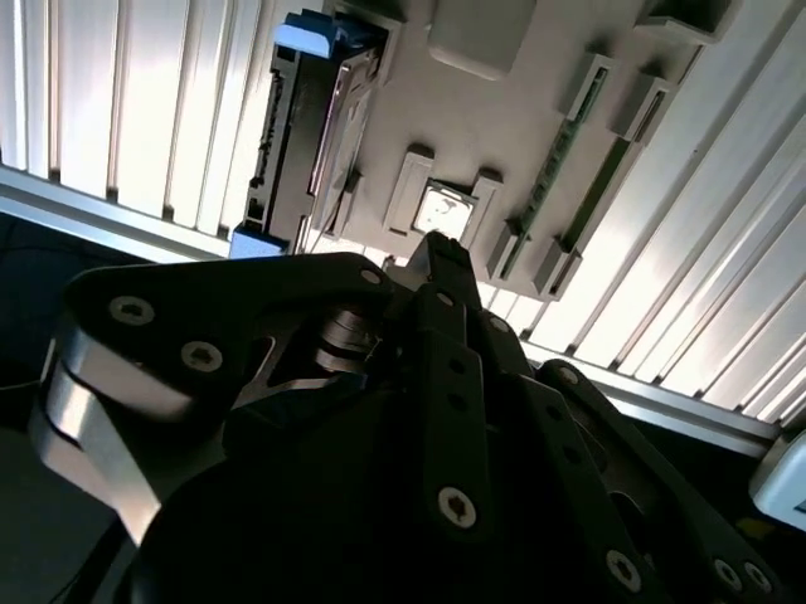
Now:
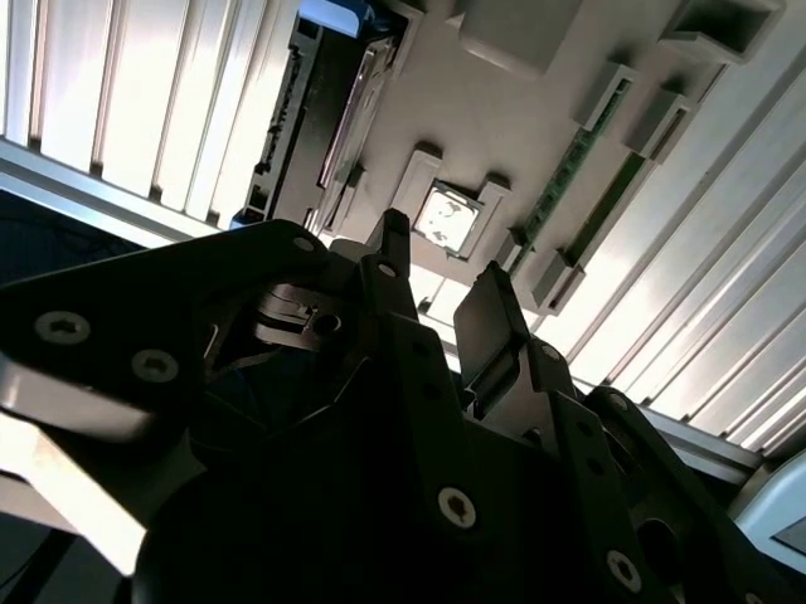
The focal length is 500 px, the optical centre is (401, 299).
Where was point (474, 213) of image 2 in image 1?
[469, 208]
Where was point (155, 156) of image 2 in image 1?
[165, 178]
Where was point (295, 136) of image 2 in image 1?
[283, 151]
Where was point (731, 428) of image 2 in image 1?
[745, 401]
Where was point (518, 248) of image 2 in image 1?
[514, 238]
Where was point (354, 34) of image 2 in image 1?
[326, 55]
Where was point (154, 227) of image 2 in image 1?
[170, 245]
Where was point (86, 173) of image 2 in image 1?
[103, 198]
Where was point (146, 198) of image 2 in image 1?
[160, 218]
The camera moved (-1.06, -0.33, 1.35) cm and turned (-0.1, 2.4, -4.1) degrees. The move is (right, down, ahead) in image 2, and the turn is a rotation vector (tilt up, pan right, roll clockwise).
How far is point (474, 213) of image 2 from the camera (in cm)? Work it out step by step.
In image 1: (469, 208)
Lens distortion: small
Corrected for the turn = (469, 208) rotated by (0.1, -2.4, 4.1) degrees = (454, 212)
Parallax in x = 454 - 474 = -20 px
Pixels from centre = 454 - 401 = 53 px
Depth = (focal length × move right - pixels from centre × move ahead) / parallax = (500 × (-1.06) - 53 × 1.35) / (-20) = (-530 - 71.55) / (-20) = -601.55 / (-20) = 30.1 cm
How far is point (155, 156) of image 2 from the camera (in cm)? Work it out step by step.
In image 1: (165, 178)
Lens distortion: small
Corrected for the turn = (165, 178) rotated by (0.1, -2.4, 4.1) degrees = (148, 157)
Parallax in x = 148 - 155 = -7 px, too small to triangulate
Depth ≈ 32.2 cm
